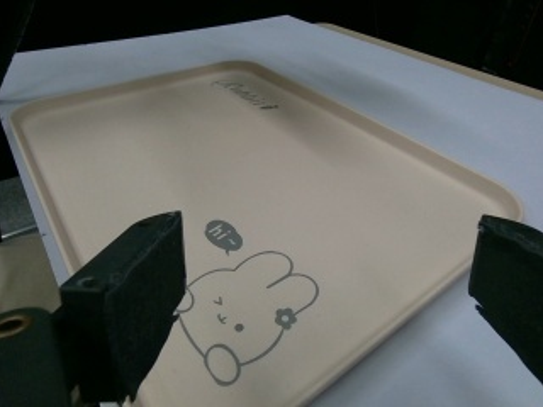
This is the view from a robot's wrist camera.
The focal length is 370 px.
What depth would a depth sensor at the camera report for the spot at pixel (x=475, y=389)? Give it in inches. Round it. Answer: Approximately 6 in
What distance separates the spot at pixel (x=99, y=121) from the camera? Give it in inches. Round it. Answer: Approximately 14 in
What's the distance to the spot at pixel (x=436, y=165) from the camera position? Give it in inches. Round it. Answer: Approximately 11 in
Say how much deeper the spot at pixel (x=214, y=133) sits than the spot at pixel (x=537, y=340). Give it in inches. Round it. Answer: Approximately 11 in
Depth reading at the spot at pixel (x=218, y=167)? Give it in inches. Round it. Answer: Approximately 12 in
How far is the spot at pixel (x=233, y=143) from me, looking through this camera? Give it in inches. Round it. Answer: Approximately 13 in
